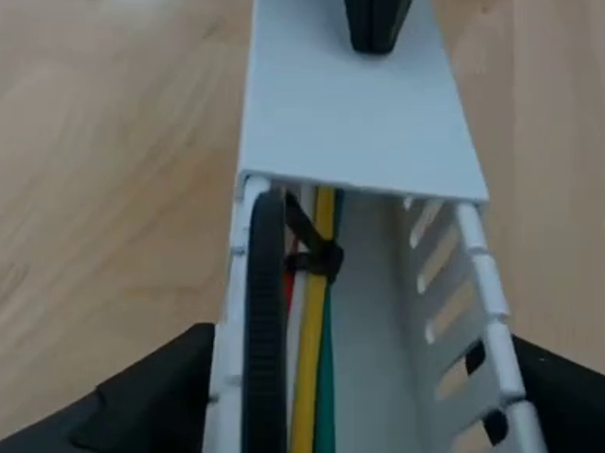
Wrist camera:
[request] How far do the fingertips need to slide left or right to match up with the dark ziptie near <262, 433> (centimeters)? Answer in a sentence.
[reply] It comes to 1.5 centimeters to the left.
